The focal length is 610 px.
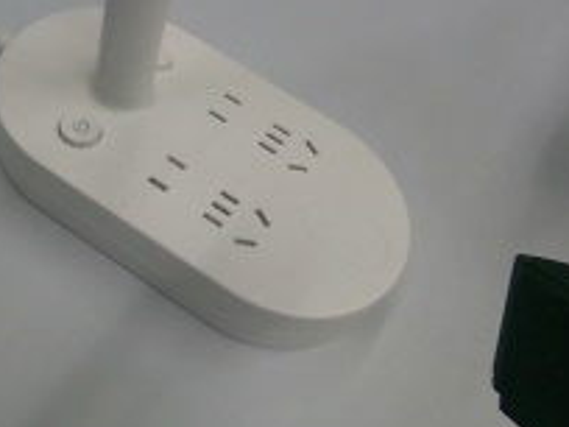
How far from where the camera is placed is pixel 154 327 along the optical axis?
0.726 feet

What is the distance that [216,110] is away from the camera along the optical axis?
24.9cm

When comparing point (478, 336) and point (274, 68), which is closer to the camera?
point (478, 336)

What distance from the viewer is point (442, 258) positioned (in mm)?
288

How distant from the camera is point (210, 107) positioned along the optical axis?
248mm

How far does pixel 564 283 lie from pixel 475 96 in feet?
0.94

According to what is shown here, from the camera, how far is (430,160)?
0.32m

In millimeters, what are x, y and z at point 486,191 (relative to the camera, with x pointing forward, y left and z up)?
(322, -97, 11)

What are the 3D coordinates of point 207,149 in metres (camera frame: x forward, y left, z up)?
(0.236, 0.030, 0.025)

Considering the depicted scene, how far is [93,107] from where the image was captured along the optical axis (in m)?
0.23

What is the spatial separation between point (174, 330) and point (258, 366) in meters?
0.03

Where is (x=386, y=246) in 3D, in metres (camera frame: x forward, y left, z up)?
(0.241, -0.037, -0.013)

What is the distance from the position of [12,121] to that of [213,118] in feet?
0.26

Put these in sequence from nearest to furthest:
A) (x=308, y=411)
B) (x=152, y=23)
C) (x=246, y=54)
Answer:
(x=152, y=23) < (x=308, y=411) < (x=246, y=54)

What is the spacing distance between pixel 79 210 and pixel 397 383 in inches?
5.52

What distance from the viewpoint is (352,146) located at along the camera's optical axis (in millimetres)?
264

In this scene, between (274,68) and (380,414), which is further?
(274,68)

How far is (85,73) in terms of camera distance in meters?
0.23

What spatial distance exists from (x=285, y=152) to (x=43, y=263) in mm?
105

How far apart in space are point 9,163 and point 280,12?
0.604ft

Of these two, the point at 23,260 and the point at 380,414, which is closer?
the point at 23,260

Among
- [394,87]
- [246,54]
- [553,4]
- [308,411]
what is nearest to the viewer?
[308,411]

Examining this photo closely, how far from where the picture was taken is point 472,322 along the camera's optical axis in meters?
0.28
